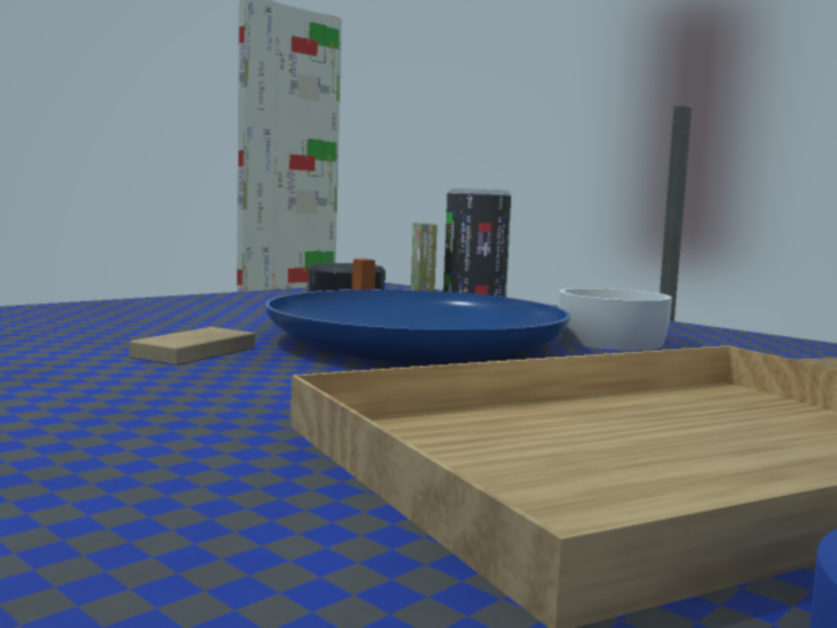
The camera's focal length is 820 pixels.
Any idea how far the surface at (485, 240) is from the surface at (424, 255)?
~6 centimetres
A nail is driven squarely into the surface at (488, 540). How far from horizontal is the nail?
~0°
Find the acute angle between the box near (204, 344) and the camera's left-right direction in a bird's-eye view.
~63°
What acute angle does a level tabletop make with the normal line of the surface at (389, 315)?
~64°
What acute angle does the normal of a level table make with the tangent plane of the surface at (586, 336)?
~11°
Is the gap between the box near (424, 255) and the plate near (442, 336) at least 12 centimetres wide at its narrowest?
nope
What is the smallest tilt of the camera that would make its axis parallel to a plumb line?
~82°
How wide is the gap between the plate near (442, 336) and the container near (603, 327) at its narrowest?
~1 centimetre
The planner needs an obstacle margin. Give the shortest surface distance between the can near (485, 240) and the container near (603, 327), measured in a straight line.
~13 centimetres
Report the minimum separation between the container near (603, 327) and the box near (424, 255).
~16 centimetres
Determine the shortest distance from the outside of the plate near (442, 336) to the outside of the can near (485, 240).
~10 centimetres
